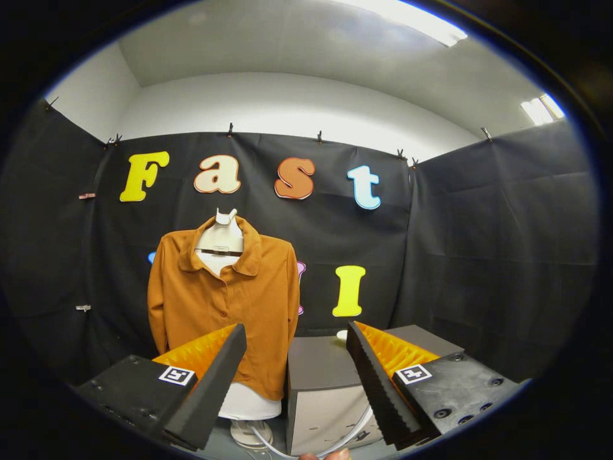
Which has the lower depth value, the grey cabinet near <318, 383> or the orange shirt near <227, 300>?
the grey cabinet

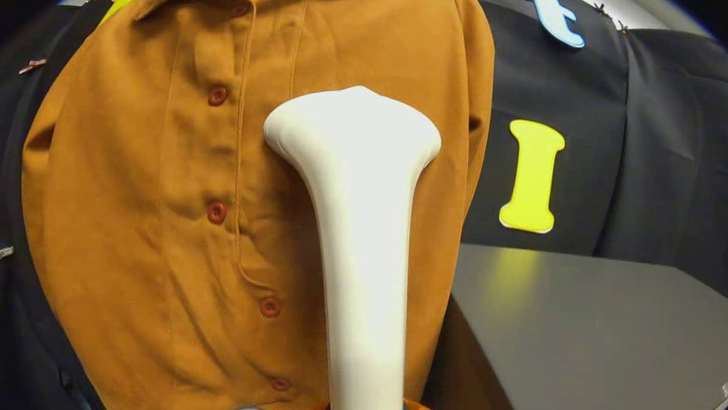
Which has the lower depth value, the white steamer near <363, 278> or the spot at <330, 131>?
the white steamer near <363, 278>

